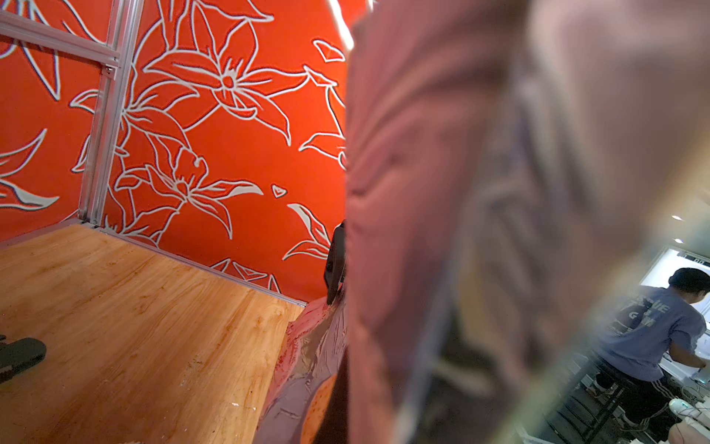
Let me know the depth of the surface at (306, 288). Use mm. ~608 millimeters
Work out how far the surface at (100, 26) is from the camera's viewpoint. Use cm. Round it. ~50 centimeters
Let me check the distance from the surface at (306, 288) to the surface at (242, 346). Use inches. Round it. ~8 inches
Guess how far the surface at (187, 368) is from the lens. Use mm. ~364 millimeters
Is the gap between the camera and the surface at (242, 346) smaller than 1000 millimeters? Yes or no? Yes
